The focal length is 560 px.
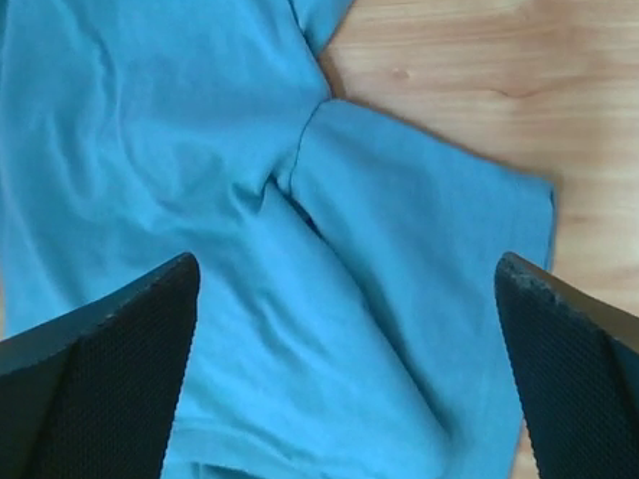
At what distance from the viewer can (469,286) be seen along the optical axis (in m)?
0.292

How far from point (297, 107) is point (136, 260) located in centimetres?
15.6

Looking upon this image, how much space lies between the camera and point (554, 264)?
0.897 feet

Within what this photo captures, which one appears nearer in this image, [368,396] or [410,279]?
[410,279]

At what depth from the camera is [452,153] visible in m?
0.281

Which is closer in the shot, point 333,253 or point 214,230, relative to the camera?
point 333,253

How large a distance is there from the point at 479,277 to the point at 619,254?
0.068 meters

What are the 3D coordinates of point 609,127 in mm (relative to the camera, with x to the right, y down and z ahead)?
(135, -52, 248)

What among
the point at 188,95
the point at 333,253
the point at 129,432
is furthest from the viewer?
the point at 188,95

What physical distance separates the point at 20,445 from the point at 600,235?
0.256m

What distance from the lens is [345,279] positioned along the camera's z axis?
312mm

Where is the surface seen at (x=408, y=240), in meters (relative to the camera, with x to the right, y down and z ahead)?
(0.048, 0.000, 0.300)

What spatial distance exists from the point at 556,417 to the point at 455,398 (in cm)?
20.7

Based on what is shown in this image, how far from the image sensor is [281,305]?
0.341 m

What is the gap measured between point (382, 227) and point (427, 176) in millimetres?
38

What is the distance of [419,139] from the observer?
0.285 m

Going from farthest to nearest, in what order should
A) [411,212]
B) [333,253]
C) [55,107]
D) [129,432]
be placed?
[55,107], [333,253], [411,212], [129,432]

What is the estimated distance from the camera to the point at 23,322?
1.347 ft

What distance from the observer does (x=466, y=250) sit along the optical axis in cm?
28.8

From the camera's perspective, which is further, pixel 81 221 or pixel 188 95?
pixel 81 221

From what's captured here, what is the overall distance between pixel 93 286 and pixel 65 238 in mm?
37

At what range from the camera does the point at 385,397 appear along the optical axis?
0.324 metres

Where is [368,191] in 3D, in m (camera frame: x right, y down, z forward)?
(0.027, -0.027, 0.305)
